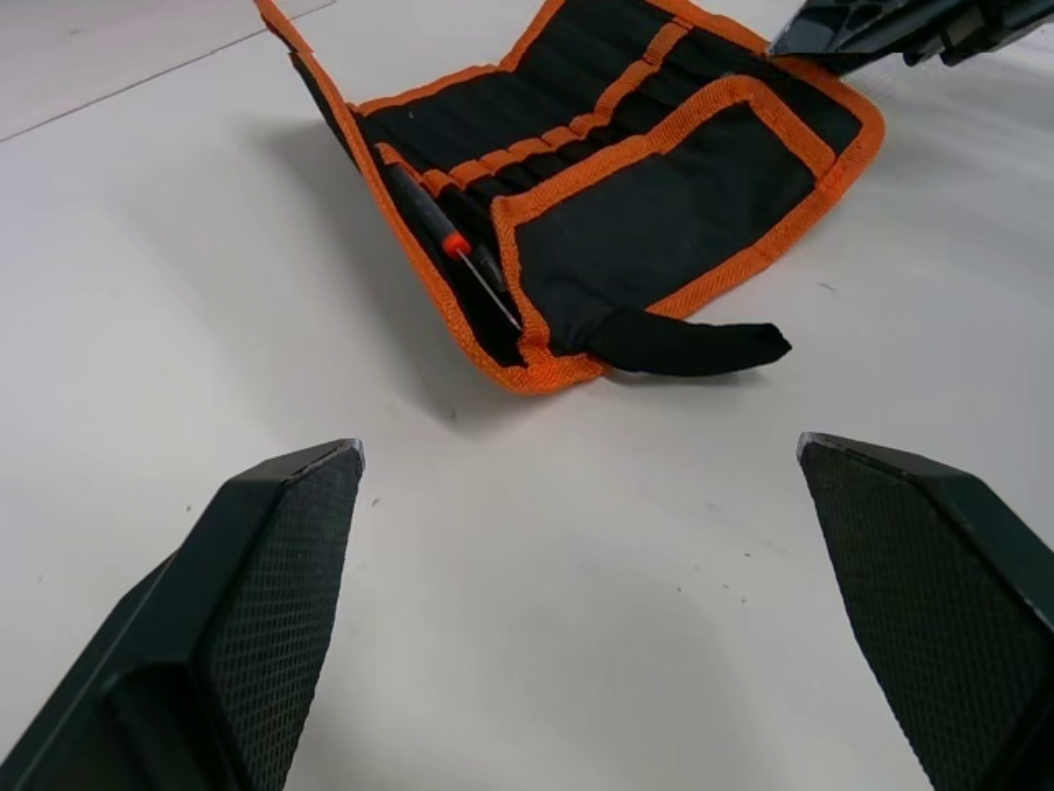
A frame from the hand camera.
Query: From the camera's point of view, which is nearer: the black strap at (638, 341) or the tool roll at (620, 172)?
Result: The black strap, by the look of it.
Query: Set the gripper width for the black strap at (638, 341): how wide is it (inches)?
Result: Somewhere near 0.6 in.
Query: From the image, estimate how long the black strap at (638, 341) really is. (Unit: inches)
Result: 2.2 in.
